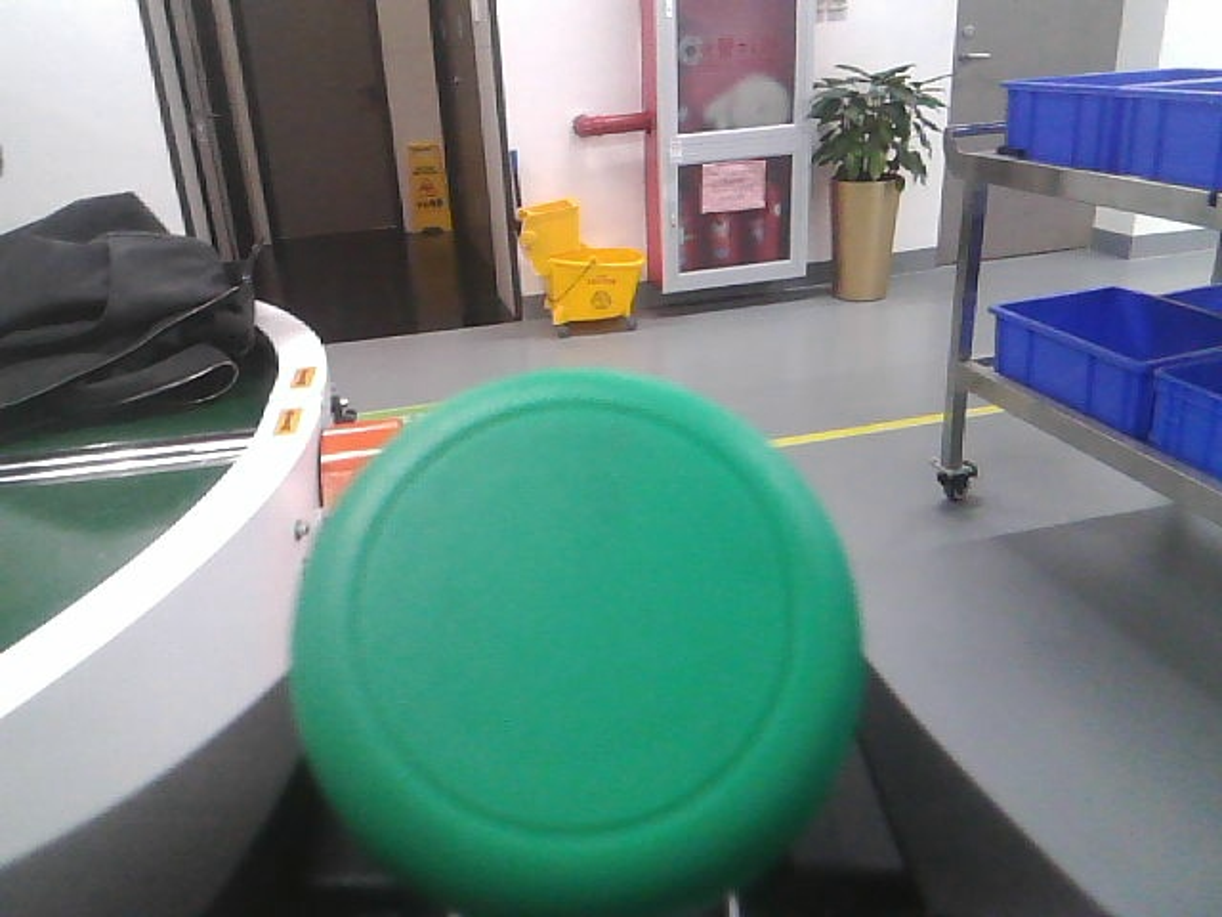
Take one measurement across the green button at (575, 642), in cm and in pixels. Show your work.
Real span ≈ 4.3 cm
Endpoints: (293, 642), (862, 642)
Span in the image = 862 − 293 = 569 px
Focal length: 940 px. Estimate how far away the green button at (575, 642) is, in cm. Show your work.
Depth = focal length × real span ÷ span in the image = 940 × 4.3 ÷ 569 = 7.1 cm
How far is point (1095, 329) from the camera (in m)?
2.290
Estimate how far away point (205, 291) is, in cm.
117.9
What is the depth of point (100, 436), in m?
1.088
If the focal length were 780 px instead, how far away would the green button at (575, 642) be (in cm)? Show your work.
Depth = focal length × real span ÷ span in the image = 780 × 4.3 ÷ 569 = 5.9 cm
